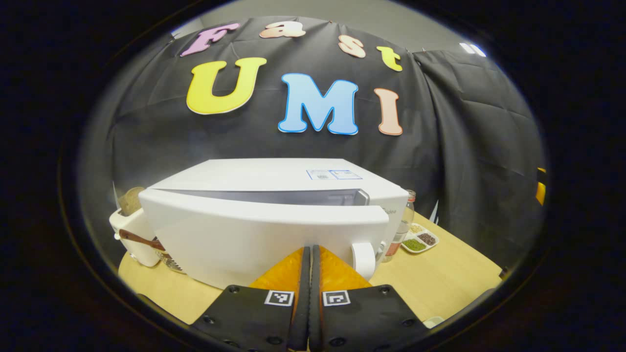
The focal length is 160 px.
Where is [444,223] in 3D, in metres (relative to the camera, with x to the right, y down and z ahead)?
(0.819, 0.322, 0.697)

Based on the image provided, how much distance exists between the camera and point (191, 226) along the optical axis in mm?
130

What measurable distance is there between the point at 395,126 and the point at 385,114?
94 mm

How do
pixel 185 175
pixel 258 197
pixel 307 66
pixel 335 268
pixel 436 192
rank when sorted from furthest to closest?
pixel 436 192 → pixel 307 66 → pixel 185 175 → pixel 258 197 → pixel 335 268

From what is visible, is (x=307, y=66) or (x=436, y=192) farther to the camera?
(x=436, y=192)

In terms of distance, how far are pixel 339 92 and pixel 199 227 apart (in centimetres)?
74.5

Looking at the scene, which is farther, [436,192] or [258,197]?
[436,192]

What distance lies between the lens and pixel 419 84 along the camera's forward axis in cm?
72.0

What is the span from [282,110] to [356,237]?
613 mm

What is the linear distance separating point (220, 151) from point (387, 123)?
2.610 ft

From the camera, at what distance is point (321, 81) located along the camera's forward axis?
1.905 ft

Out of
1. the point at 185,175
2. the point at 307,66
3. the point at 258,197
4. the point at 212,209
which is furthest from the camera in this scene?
the point at 307,66

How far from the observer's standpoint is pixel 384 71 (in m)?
0.638

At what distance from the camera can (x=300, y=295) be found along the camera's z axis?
2.52 inches

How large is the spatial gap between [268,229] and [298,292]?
77 millimetres

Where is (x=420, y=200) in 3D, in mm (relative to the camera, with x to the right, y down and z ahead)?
(674, 155, 830)

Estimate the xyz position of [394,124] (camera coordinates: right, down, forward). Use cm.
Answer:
(42.2, -32.8, 71.0)

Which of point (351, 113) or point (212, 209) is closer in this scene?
point (212, 209)

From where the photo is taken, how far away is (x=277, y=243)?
0.451ft

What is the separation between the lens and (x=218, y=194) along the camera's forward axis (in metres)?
0.183

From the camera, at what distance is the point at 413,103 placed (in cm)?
73.1

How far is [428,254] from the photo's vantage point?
1.146 ft

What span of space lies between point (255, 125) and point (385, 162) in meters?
0.635
